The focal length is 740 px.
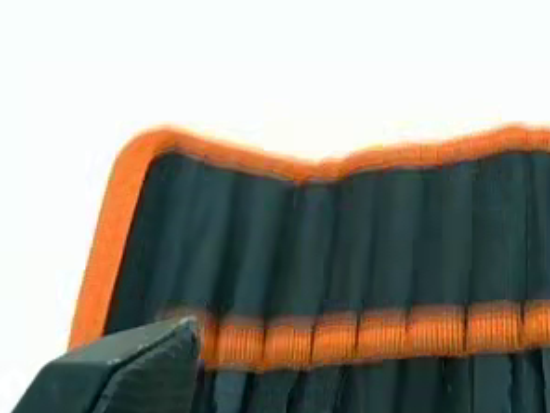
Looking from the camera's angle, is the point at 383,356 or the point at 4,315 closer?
the point at 383,356

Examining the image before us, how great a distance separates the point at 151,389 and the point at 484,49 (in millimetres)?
202

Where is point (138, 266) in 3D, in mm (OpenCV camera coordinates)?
(-44, 20, 246)

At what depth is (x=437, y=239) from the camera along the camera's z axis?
0.708 ft

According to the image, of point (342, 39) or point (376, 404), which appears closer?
point (376, 404)

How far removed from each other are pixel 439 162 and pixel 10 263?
0.170m

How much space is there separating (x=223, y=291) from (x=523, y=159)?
10.1 centimetres

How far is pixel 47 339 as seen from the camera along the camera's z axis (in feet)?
0.854

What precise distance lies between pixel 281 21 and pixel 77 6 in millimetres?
135

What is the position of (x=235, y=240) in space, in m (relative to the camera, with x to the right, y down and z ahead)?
(-0.012, 0.011, 0.241)

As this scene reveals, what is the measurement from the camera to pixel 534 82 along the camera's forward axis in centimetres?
23.0

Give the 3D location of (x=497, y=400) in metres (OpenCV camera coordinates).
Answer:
(0.057, 0.050, 0.180)

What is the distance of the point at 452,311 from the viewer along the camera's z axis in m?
0.198

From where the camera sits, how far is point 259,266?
0.764 ft

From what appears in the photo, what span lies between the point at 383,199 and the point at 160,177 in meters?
0.083

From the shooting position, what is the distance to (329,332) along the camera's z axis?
0.211m

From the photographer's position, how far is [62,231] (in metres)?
0.292

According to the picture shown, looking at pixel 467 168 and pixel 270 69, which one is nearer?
pixel 467 168

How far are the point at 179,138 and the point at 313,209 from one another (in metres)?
0.065

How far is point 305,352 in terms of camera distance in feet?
0.691

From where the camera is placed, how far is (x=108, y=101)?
33.4 cm
